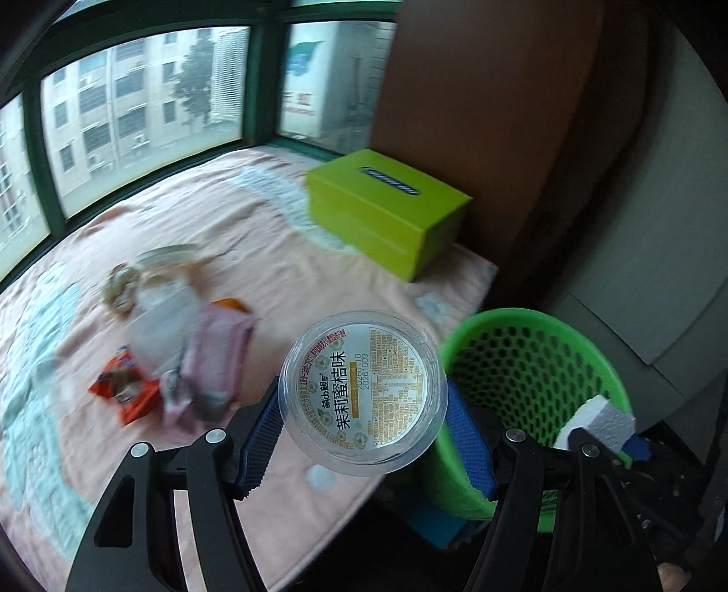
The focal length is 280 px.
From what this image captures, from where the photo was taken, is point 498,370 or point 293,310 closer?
point 293,310

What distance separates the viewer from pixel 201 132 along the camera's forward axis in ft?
1.82

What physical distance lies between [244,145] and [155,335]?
2.286 ft

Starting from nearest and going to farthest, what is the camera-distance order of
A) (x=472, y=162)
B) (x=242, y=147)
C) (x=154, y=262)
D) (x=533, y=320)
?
(x=154, y=262), (x=533, y=320), (x=472, y=162), (x=242, y=147)

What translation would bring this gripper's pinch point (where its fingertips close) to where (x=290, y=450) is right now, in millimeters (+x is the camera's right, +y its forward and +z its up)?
(-61, 79, -83)

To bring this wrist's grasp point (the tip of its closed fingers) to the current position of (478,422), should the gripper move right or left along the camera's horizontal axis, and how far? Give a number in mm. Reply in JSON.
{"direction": "right", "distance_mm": 37}

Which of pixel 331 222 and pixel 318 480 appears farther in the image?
pixel 331 222

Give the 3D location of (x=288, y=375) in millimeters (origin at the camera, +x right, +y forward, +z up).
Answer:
(-30, 106, -26)

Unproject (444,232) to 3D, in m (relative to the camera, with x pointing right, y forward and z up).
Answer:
(0.110, 0.356, 0.103)

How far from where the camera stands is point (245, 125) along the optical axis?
2.102ft

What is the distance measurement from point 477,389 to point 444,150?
1.225ft

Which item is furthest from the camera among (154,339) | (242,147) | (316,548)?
(242,147)

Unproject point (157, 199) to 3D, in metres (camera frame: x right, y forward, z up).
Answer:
(-0.432, 0.438, 0.233)

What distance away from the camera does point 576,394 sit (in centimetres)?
29.7

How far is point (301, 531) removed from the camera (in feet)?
0.54

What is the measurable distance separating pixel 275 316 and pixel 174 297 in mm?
115

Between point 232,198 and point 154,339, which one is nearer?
point 154,339

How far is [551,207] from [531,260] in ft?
0.56

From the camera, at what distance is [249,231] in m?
0.40

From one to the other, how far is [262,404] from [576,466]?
4.12 inches

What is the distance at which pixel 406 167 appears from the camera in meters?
0.40

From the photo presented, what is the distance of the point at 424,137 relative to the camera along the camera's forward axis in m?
0.37

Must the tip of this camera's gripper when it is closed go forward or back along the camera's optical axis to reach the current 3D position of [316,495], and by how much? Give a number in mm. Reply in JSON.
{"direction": "forward", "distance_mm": 57}

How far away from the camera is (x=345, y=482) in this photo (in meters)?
0.20

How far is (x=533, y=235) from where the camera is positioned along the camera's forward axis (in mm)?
635

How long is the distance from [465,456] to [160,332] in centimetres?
27.2

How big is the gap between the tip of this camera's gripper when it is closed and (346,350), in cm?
2.3
